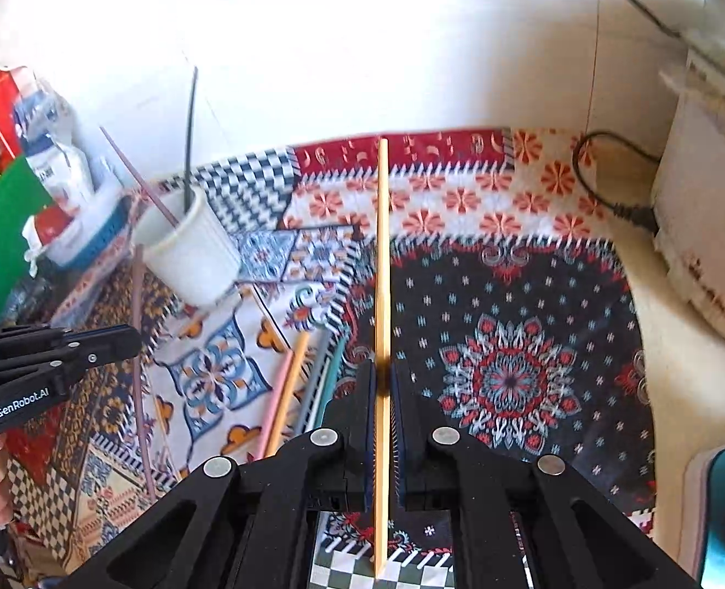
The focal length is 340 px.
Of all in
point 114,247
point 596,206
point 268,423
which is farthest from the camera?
point 114,247

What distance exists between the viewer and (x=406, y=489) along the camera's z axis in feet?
0.216

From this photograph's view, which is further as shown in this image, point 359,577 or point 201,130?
point 201,130

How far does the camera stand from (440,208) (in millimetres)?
320

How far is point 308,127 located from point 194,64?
0.551 feet

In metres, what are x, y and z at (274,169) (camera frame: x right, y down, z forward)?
(-0.113, -0.158, 0.400)

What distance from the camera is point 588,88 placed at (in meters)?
0.237

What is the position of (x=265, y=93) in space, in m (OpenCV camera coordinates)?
(-0.112, -0.226, 0.324)

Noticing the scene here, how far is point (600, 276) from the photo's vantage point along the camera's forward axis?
238 millimetres

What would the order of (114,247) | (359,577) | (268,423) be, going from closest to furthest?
1. (359,577)
2. (268,423)
3. (114,247)

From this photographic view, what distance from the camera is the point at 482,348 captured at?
23.3 cm

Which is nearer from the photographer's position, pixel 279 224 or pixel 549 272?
pixel 549 272

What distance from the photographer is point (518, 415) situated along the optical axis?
200mm

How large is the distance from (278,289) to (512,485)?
276 mm

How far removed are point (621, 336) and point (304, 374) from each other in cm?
25.1

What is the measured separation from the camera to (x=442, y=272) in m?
0.279

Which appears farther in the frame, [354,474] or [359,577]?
[359,577]

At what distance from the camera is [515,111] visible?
0.289 metres

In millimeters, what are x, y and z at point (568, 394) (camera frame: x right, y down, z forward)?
(141, 70, 195)

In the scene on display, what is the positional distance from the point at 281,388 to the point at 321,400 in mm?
35

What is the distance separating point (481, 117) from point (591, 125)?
0.126 metres

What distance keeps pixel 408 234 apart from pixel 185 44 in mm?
342

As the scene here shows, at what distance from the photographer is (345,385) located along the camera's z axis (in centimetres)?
24.3
